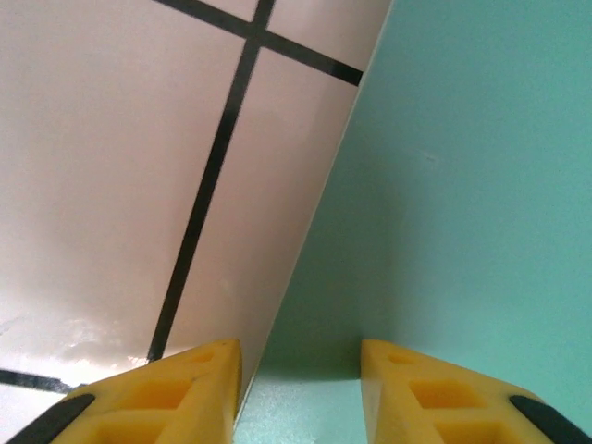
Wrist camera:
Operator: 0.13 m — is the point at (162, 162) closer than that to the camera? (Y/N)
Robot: Y
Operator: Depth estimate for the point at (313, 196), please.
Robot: Approximately 9.6 cm.
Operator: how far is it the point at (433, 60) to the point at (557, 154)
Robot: About 4.2 cm apart.
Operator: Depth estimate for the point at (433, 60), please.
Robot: I'd estimate 8.5 cm.
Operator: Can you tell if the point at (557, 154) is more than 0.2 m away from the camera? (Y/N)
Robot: N
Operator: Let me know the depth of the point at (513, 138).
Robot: Approximately 9.1 cm.
